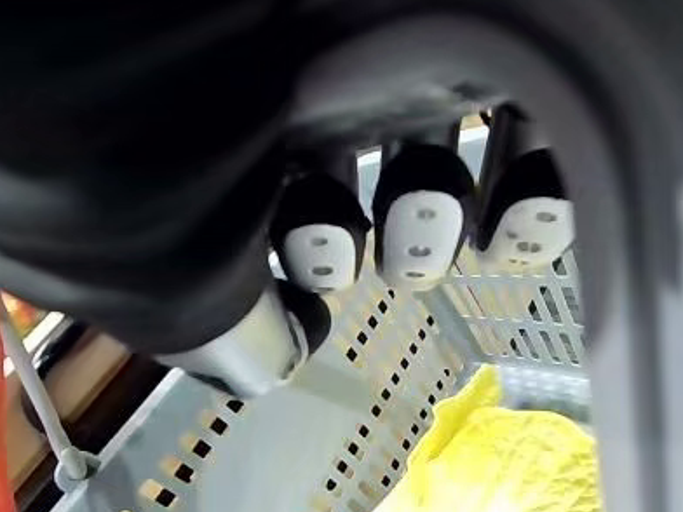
> What's the camera's distance to point (x=398, y=366)?
34.7cm
> What's the camera's distance to point (x=450, y=411)?
32.1cm
> What's the camera's distance to point (x=298, y=335)?
10.4cm
> What's the camera's distance to point (x=304, y=321)?
10.6cm
> What's the camera's distance to point (x=75, y=253)?
6.1cm
